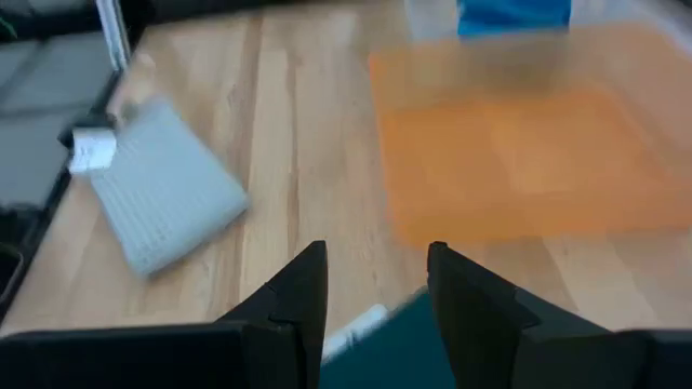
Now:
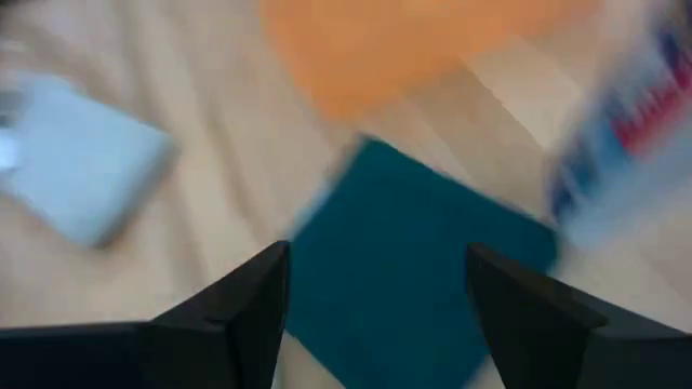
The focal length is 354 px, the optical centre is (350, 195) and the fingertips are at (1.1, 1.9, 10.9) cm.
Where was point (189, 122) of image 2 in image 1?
[269, 190]
